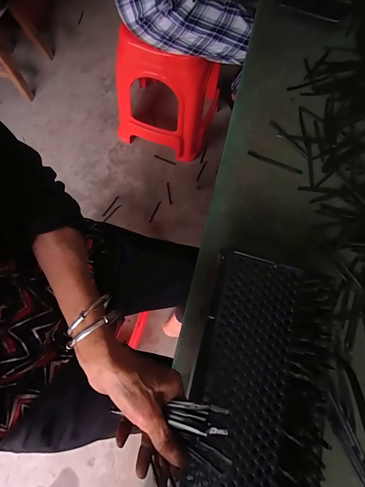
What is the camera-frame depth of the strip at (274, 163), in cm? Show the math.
Edge pixels: (247, 152), (302, 173)
Physical size across the line of sight ≈ 11.1 cm
Size in the image = √((302 - 247)² + (173 - 152)²) = 59 px
Focal length ≈ 260 px
Distance = focal length · physical size / size in the image = 260 · 11.1 / 59 = 48.9 cm
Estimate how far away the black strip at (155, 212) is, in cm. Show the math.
Edge pixels: (160, 201), (149, 223)
Physical size across the line of sight ≈ 10.4 cm
Size in the image = √((160 - 149)² + (223 - 201)²) = 25 px
Distance = focal length · physical size / size in the image = 260 · 10.4 / 25 = 108.2 cm
